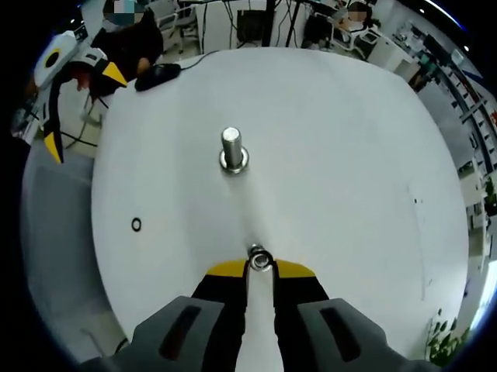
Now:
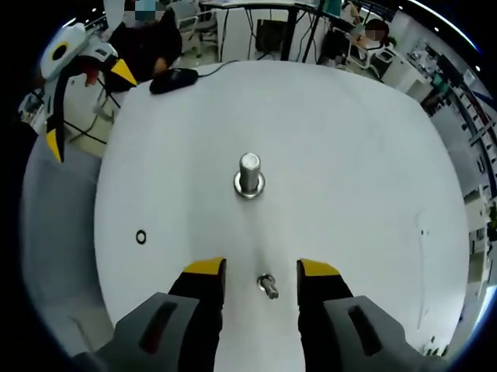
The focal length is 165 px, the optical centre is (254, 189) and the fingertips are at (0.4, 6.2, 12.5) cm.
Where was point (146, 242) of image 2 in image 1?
[142, 229]
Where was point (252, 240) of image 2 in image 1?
[241, 215]
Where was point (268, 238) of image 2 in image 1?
[256, 211]
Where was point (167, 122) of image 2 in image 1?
[154, 114]
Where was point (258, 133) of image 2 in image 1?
[240, 115]
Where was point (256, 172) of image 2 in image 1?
[238, 145]
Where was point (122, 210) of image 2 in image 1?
[117, 201]
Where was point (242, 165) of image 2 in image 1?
[224, 139]
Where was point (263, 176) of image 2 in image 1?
[246, 150]
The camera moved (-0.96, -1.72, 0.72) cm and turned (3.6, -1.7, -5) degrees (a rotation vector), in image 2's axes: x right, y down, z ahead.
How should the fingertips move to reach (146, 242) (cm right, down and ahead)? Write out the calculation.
Same point in image 1: (142, 229)
Lens distortion: too large to triangulate
Depth ≈ 16.7 cm
Right of the camera ≈ -13.6 cm
Down from the camera ≈ 6.7 cm
From the fingertips = (right, down, depth) − fingertips = (-13.6, 6.7, 16.7) − (0.4, 6.2, 12.5) = (-14.0, 0.5, 4.2) cm
Would the fingertips close on that exact spot? no
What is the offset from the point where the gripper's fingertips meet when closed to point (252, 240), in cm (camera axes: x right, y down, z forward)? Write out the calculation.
Same point in image 1: (241, 215)
Lens distortion: too large to triangulate
Depth ≈ 17.9 cm
Right of the camera ≈ -0.2 cm
Down from the camera ≈ 5.7 cm
From the fingertips = (right, down, depth) − fingertips = (-0.2, 5.7, 17.9) − (0.4, 6.2, 12.5) = (-0.6, -0.5, 5.4) cm
Would the fingertips close on that exact spot? no
